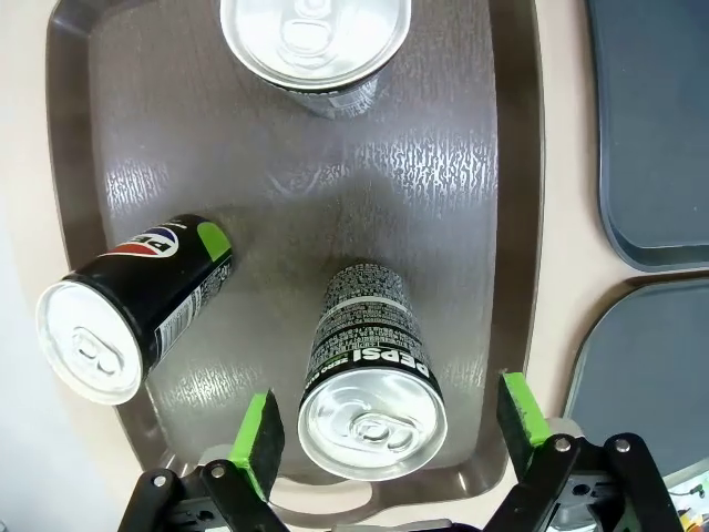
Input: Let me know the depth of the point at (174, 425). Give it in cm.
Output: Depth: 28.2 centimetres.
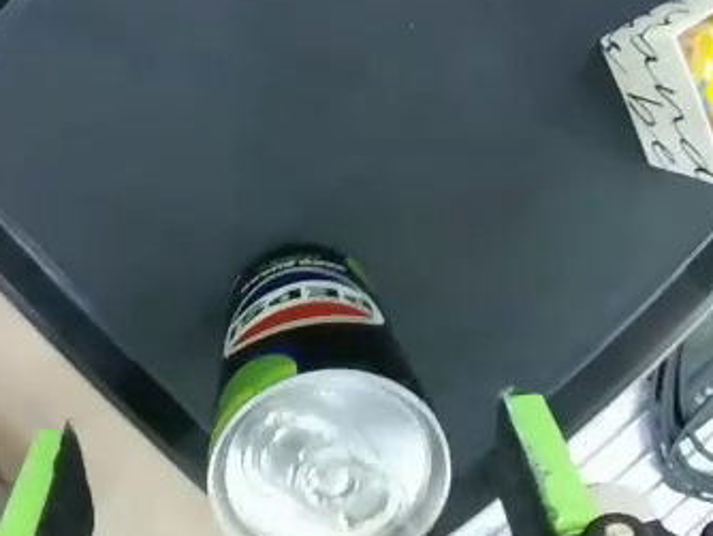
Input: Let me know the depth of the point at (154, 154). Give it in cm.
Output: Depth: 25.5 centimetres.
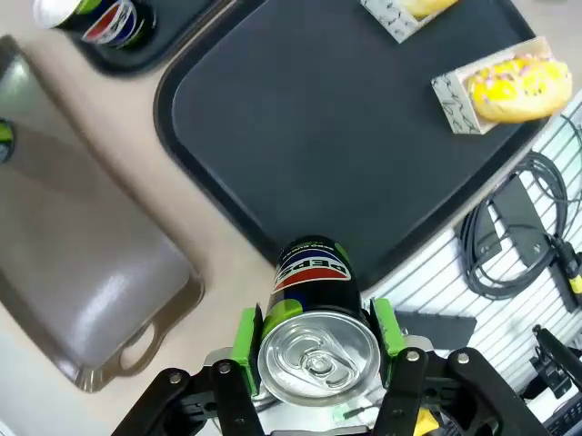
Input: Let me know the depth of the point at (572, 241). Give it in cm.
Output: Depth: 44.3 centimetres.
